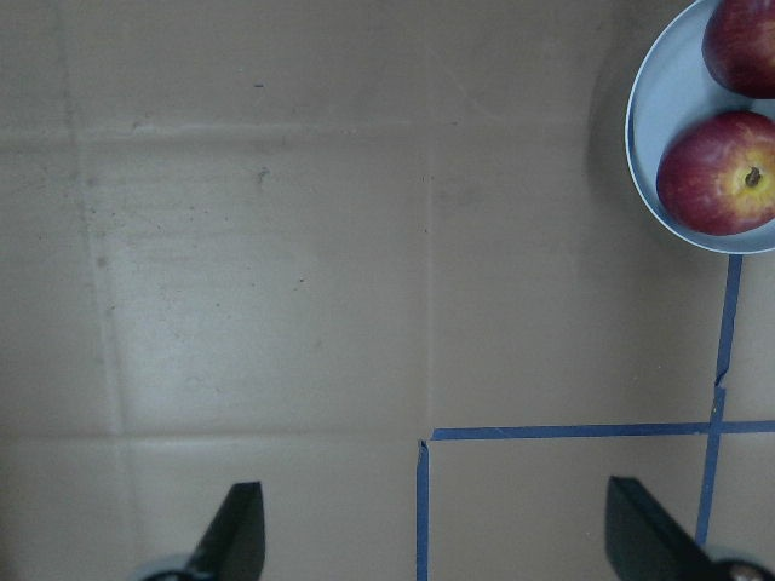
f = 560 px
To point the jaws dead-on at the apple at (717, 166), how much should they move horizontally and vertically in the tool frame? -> The gripper should go 18.8 centimetres to the right and 11.7 centimetres up.
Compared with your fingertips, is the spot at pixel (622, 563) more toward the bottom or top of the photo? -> The spot at pixel (622, 563) is closer to the bottom edge than the fingertips.
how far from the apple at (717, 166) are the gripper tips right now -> My estimate: 29.4 centimetres.
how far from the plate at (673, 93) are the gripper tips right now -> My estimate: 35.3 centimetres.
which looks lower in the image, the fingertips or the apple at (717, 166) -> The fingertips are lower in the image.
